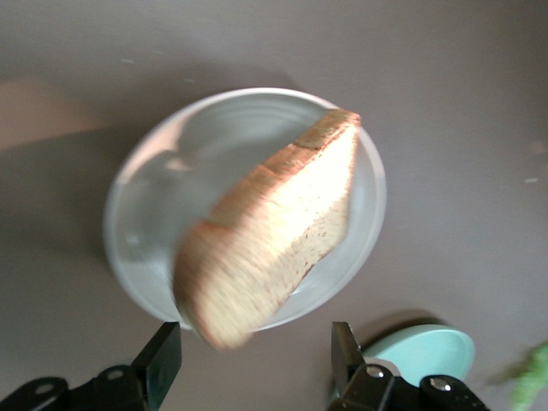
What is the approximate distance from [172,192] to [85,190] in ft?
0.18

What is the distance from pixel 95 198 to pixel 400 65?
235 millimetres

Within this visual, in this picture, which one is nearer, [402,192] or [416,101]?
[416,101]

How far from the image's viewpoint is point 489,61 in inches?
10.47

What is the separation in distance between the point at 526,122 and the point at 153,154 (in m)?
0.33

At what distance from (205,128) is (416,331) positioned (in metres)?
0.35

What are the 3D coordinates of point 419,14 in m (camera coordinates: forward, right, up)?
(0.230, 0.100, 0.137)

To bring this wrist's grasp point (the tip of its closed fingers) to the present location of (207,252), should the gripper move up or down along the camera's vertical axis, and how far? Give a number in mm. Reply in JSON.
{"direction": "up", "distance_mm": 42}

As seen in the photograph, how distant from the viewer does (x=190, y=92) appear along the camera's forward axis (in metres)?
0.21

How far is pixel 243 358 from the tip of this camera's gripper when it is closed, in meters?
0.20

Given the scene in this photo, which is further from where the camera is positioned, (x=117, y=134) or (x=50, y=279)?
(x=50, y=279)

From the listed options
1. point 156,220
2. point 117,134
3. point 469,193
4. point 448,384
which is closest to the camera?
point 448,384

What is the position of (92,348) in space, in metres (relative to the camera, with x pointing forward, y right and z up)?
(0.280, -0.157, -0.119)

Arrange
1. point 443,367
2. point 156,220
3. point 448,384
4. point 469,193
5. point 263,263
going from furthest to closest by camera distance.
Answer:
point 443,367 > point 469,193 > point 156,220 > point 263,263 > point 448,384

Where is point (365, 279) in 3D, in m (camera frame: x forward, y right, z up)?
(0.345, 0.092, -0.073)

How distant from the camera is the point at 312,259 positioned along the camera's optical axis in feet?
0.63

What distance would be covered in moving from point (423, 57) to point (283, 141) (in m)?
0.12

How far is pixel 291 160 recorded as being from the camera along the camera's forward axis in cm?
16.8

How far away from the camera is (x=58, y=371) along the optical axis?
11.03 inches

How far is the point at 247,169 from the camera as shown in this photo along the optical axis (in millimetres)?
236

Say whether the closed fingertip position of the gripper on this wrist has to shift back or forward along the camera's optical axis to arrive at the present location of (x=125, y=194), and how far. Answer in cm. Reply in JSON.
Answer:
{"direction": "forward", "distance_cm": 4.0}

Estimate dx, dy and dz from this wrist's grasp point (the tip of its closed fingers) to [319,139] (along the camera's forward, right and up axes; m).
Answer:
(0.006, 0.032, 0.098)

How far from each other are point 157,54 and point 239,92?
5.1 centimetres

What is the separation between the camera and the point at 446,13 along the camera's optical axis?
236 millimetres

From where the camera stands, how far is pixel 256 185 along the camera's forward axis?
0.542 feet

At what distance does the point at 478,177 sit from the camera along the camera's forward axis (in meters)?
0.33

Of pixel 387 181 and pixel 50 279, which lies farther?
pixel 387 181
